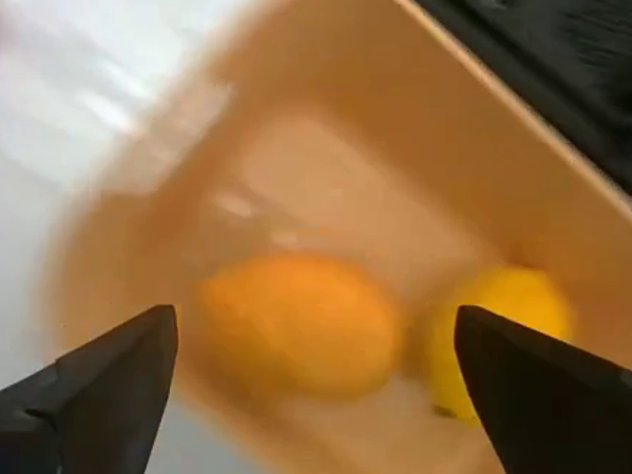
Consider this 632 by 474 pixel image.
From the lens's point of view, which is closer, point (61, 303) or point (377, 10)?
point (377, 10)

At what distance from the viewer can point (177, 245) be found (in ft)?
0.66

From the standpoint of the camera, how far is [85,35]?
19.7 centimetres

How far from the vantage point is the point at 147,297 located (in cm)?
19.7

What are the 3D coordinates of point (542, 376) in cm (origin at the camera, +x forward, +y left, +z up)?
(8.1, -3.7, -2.3)

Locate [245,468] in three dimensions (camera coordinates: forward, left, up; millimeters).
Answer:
(208, 32, -105)

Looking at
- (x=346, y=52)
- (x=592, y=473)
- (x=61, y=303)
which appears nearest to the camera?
(x=592, y=473)

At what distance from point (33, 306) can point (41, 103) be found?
0.289ft

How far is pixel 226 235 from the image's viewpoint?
0.671ft

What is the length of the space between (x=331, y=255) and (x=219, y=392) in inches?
3.00

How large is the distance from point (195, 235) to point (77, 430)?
146 mm

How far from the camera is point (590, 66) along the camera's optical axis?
23.9 cm

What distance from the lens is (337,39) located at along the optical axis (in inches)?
6.19

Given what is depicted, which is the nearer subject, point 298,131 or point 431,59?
point 431,59

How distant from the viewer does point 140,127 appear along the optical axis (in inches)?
7.92

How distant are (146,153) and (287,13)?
0.10m

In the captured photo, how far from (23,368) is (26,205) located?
7.1 centimetres

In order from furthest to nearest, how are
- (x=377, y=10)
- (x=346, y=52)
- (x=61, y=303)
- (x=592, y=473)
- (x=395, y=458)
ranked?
(x=395, y=458) → (x=61, y=303) → (x=346, y=52) → (x=377, y=10) → (x=592, y=473)

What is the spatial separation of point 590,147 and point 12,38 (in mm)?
260

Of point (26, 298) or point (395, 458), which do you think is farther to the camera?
point (395, 458)

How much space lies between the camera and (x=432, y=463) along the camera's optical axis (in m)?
0.22

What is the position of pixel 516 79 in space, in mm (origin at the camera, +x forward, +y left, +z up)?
(221, -90, 71)

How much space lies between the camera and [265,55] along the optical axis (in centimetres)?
14.9
